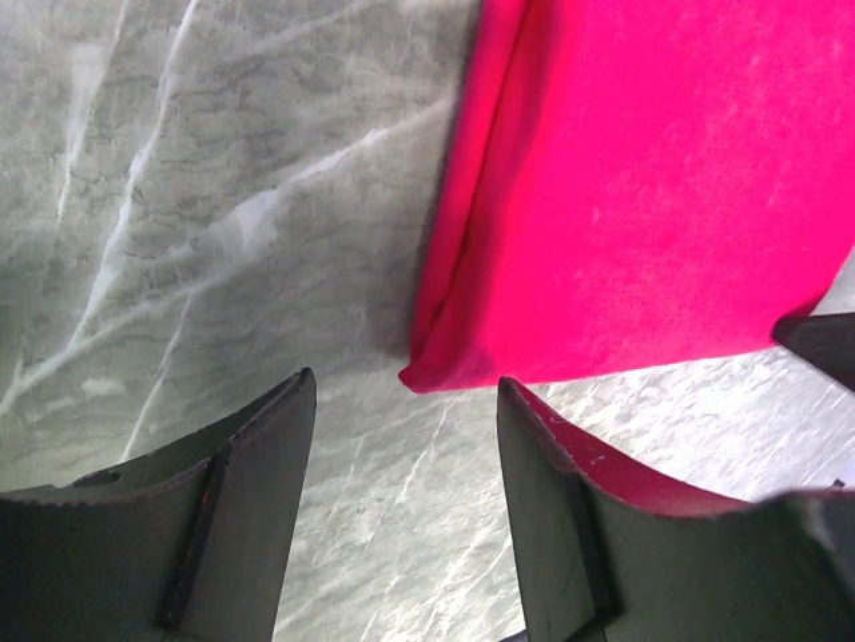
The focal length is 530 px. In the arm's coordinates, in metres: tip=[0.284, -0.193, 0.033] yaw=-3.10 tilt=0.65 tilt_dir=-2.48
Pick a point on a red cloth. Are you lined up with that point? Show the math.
Red cloth: at (648, 201)
Going straight down, the gripper lands at: (369, 348)
Error right in the picture ≈ 0.093 m
Error up in the picture ≈ 0.040 m
Picture right, in the arm's axes = (cos(yaw), sin(yaw)) = (cos(-3.10), sin(-3.10)) = (-0.999, -0.042)
Picture up, in the arm's axes = (-sin(yaw), cos(yaw)) = (0.042, -0.999)
Move = error right * picture right + error up * picture up = 0.093 * (-0.999, -0.042) + 0.040 * (0.042, -0.999) = (-0.091, -0.044) m
Goal = tip + move = (0.284, -0.193) + (-0.091, -0.044) = (0.193, -0.237) m
Length of the move = sqrt((-0.091)^2 + (-0.044)^2) = 0.101 m
Lined up (within 0.02 m)? 0.101 >= 0.02, so no
